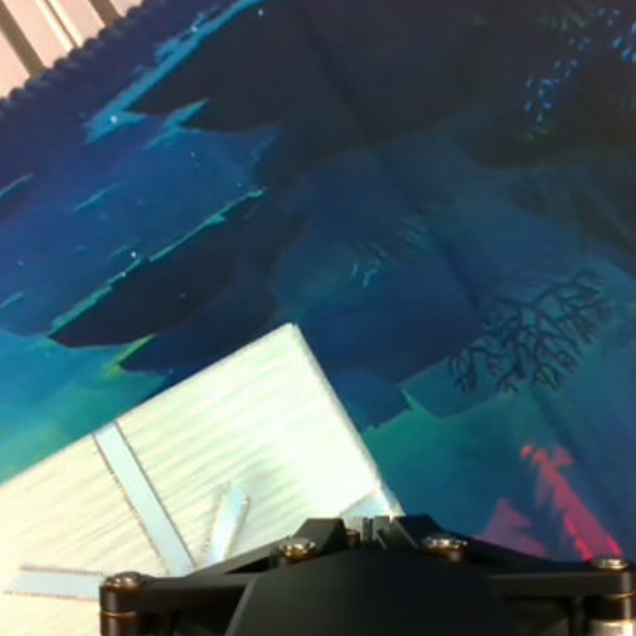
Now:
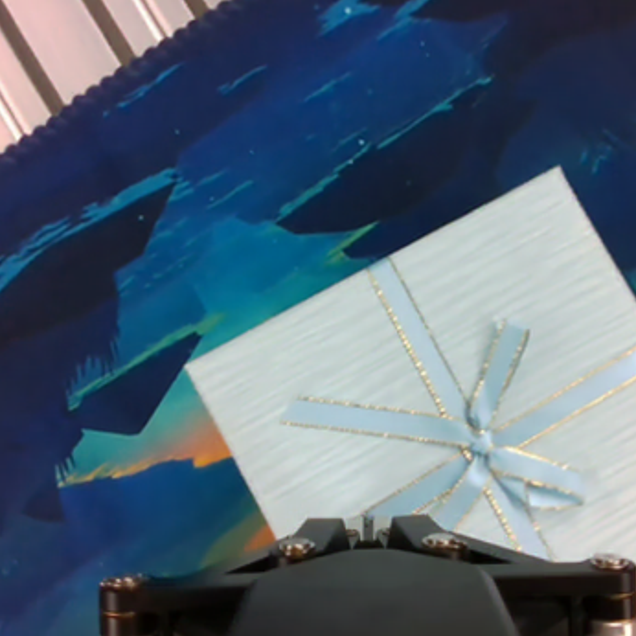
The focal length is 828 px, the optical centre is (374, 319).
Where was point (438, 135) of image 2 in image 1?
[210, 248]
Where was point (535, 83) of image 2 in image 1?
[306, 197]
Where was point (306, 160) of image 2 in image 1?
[77, 273]
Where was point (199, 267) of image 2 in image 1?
out of view
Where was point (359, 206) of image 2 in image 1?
[132, 320]
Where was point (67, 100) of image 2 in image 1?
out of view
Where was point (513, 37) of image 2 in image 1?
[283, 150]
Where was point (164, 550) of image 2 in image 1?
out of view
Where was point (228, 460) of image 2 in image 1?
hidden
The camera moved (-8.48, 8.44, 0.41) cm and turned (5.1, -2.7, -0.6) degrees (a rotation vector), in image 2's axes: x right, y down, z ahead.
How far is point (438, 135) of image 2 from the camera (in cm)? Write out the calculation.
In image 1: (210, 248)
Lens distortion: small
Corrected for the turn = (210, 248) rotated by (-5.1, 2.7, 0.6) degrees = (251, 321)
Shift in x = 251 − 438 = -187 px
Pixels from centre = 251 − 374 = -123 px
Depth = (focal length × move right − pixels from centre × move ahead) ÷ shift = (828 × (-8.48) − (-123) × 0.41) ÷ (-187) = (-7021.44 − (-50.43)) ÷ (-187) = -6971.01 ÷ (-187) = 37.3 cm
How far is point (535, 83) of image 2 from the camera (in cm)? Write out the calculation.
In image 1: (306, 197)
Lens distortion: small
Corrected for the turn = (306, 197) rotated by (-5.1, 2.7, 0.6) degrees = (347, 271)
Shift in x = 347 − 535 = -188 px
Pixels from centre = 347 − 374 = -27 px
Depth = (focal length × move right − pixels from centre × move ahead) ÷ shift = (828 × (-8.48) − (-27) × 0.41) ÷ (-188) = (-7021.44 − (-11.07)) ÷ (-188) = -7010.37 ÷ (-188) = 37.3 cm
